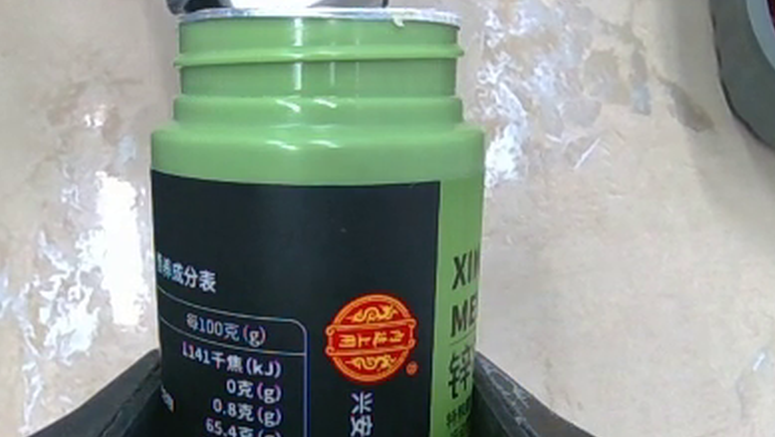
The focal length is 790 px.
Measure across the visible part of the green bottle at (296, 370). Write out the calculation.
True size ≈ 4.4 cm
Opposite edges: (164, 370), (471, 370)
Apparent size = 471 − 164 = 307 px
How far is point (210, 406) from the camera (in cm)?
10.6
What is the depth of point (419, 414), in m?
0.107
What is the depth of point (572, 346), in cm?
33.1
